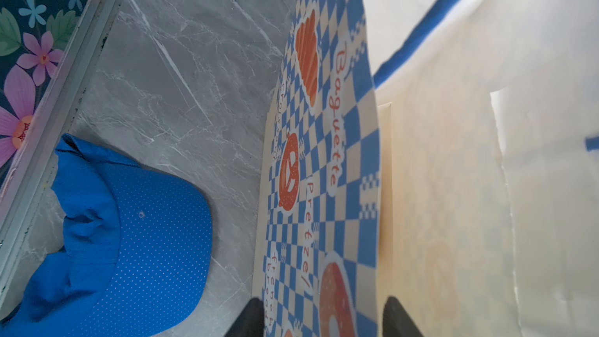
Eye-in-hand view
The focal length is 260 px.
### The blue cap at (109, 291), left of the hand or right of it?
Left.

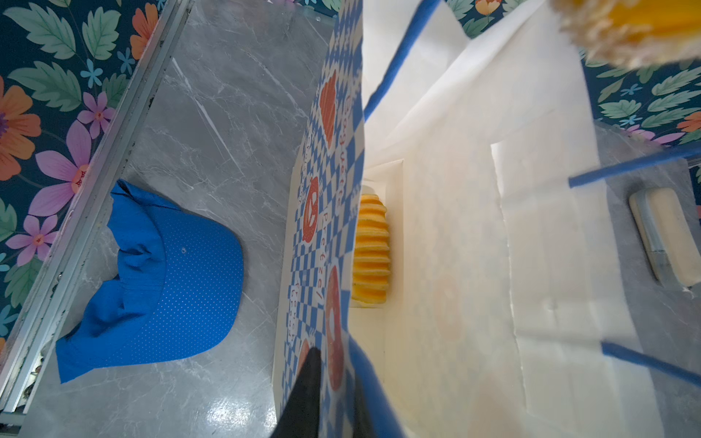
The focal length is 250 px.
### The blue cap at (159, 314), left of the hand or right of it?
Left.

